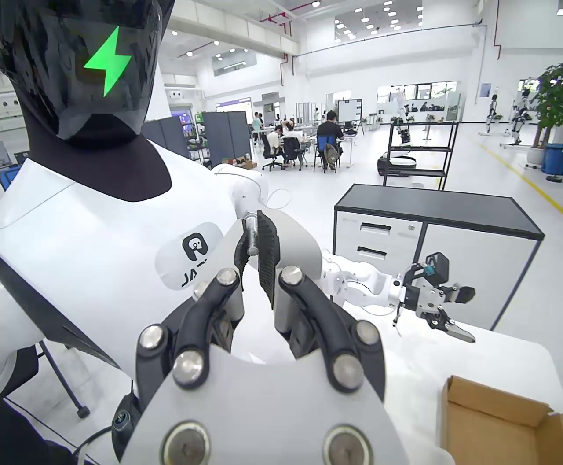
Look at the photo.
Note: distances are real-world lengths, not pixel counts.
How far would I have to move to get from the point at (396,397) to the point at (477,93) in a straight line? 7.14 m
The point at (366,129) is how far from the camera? 5.73 m
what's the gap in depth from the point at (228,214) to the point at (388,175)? 3.36 m
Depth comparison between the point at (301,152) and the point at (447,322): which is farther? The point at (301,152)
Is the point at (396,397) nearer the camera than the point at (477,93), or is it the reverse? The point at (396,397)
